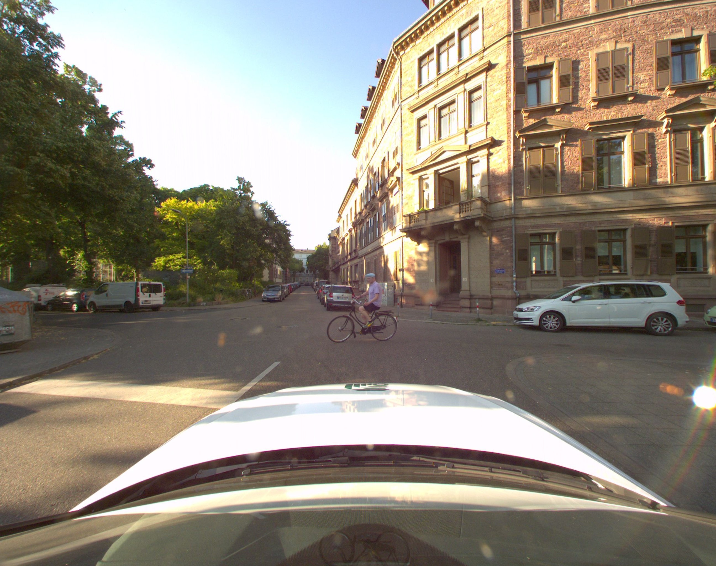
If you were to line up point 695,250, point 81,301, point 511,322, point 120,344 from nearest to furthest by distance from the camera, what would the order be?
point 120,344
point 511,322
point 695,250
point 81,301

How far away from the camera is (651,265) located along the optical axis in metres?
11.3

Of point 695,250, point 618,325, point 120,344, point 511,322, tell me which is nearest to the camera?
point 120,344

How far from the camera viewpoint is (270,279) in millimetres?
56636

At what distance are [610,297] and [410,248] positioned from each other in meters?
9.67

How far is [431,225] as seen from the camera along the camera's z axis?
14391 millimetres

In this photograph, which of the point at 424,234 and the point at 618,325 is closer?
the point at 618,325

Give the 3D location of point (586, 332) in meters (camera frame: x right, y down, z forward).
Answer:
(7.06, 1.60, 8.46)

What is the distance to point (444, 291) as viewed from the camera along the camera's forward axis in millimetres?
15891

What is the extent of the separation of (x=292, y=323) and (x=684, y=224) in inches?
649

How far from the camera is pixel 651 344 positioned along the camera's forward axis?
21.8ft

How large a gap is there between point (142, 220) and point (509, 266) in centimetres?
2659

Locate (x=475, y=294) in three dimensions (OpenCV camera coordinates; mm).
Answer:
(5749, 654, 13707)

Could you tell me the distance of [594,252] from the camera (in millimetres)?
11769

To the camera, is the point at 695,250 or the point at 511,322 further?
the point at 695,250

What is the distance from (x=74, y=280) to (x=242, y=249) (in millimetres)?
16530

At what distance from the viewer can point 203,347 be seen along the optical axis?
21.3 feet

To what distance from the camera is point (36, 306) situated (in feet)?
22.0

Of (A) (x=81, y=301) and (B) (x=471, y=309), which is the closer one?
(B) (x=471, y=309)

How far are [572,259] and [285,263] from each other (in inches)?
1223

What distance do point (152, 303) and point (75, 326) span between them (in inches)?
248

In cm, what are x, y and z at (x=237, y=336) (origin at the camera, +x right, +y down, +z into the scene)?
(-369, 159, 789)

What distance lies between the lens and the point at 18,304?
21.2 ft
